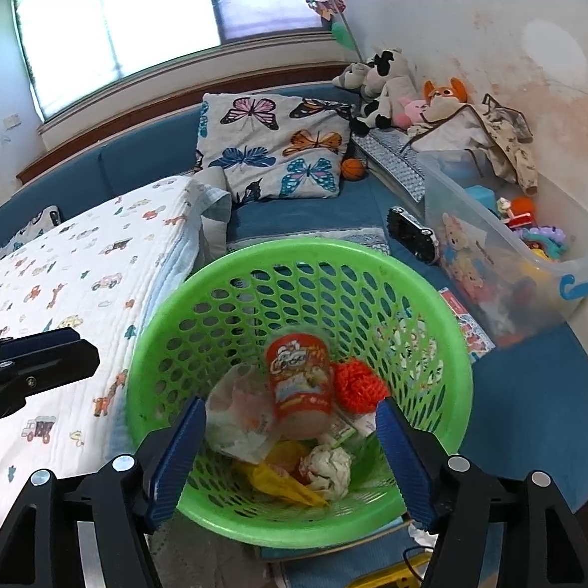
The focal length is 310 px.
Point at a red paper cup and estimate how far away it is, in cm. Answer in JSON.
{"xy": [300, 387], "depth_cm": 31.6}
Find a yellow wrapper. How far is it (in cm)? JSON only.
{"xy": [283, 480], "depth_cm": 26.4}
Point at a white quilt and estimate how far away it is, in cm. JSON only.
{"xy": [63, 295], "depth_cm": 34.4}
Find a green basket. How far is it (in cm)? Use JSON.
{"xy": [448, 410], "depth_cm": 18.9}
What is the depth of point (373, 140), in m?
0.965
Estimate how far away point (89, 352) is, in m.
0.126
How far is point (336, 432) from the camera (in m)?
0.337
